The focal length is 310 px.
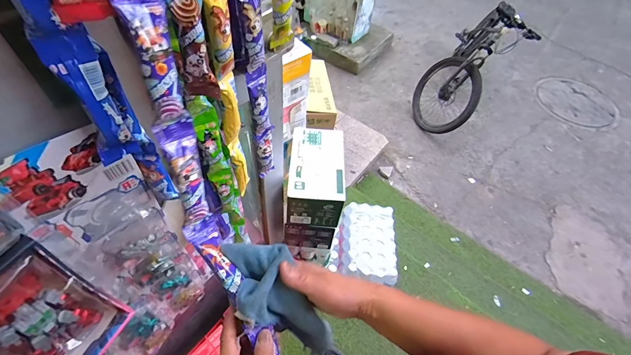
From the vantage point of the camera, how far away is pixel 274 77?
1.956 feet

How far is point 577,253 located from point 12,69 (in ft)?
9.450

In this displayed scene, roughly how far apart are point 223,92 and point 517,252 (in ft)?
7.699

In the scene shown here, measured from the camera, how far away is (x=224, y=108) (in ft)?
1.413

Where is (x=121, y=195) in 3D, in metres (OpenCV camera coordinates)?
(-0.267, 0.025, 0.425)

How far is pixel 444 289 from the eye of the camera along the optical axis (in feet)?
5.047

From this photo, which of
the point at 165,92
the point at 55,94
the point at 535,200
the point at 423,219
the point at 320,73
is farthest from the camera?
the point at 535,200

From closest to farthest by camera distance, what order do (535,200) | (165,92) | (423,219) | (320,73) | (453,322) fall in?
1. (165,92)
2. (453,322)
3. (320,73)
4. (423,219)
5. (535,200)

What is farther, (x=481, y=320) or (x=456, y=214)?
(x=456, y=214)

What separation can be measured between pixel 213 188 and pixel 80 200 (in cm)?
19.7

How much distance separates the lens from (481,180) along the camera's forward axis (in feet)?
8.119

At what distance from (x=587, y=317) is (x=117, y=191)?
8.448ft

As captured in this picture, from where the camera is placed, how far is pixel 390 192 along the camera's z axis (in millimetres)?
2277

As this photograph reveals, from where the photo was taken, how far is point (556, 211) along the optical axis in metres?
2.352

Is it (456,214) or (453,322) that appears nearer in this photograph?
(453,322)

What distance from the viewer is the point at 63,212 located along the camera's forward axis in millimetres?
382

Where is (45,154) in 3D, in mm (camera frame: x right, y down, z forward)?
(-275, -24, 315)

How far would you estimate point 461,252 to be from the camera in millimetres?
2057

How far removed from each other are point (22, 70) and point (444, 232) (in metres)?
2.254

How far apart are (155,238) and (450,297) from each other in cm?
145.2

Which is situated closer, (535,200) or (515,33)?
(515,33)

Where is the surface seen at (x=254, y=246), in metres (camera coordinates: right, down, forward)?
(-0.071, 0.082, 0.364)

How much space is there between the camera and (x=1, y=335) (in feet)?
0.799
